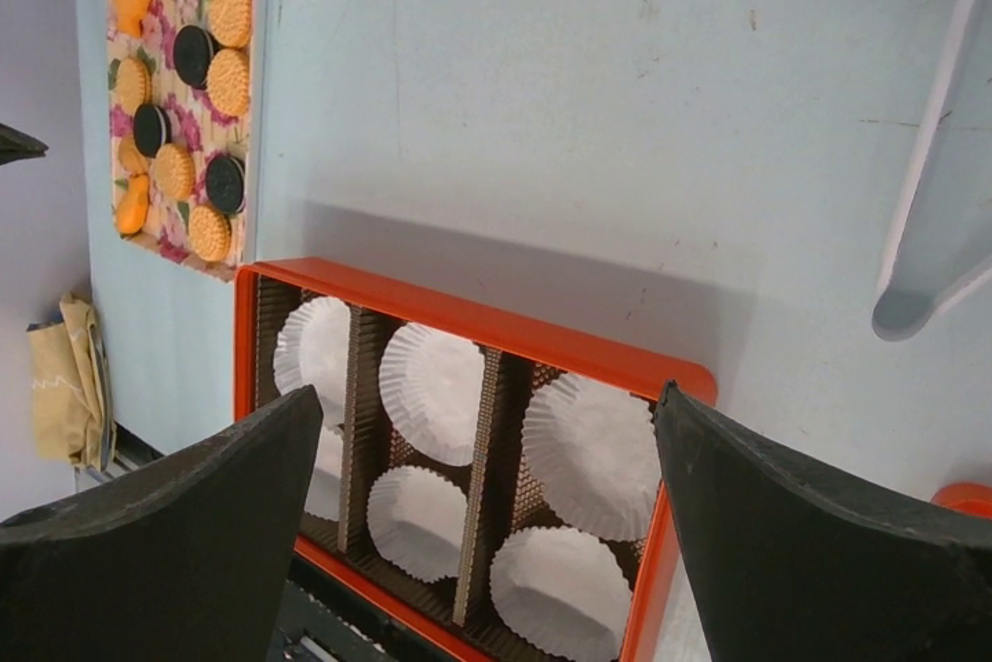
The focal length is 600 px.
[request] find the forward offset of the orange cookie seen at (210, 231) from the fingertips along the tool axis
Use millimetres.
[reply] 298
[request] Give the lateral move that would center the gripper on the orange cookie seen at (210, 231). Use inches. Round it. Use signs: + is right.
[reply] -9
